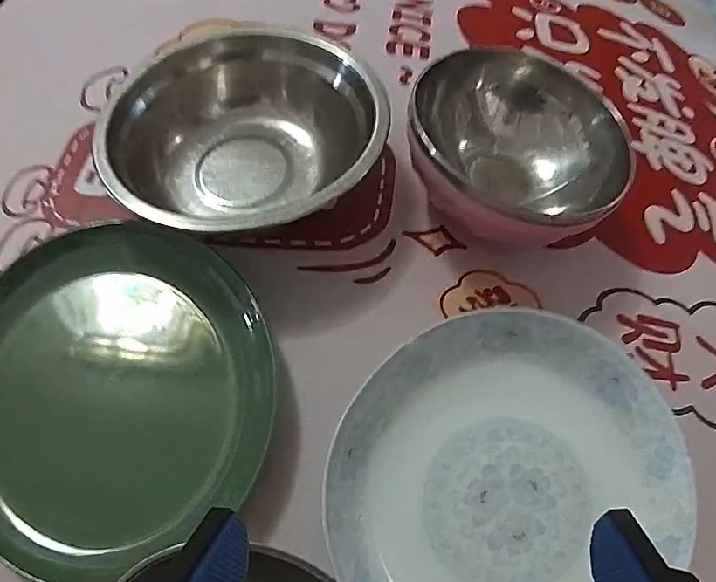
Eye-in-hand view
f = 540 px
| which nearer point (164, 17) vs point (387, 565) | Point (387, 565). |
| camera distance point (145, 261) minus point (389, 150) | -6.7 cm. |
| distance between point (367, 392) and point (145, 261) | 13.0 cm. |
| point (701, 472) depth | 24.7 cm. |
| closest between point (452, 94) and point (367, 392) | Point (367, 392). |
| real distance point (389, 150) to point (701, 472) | 26.6 cm. |
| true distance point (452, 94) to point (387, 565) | 23.7 cm. |
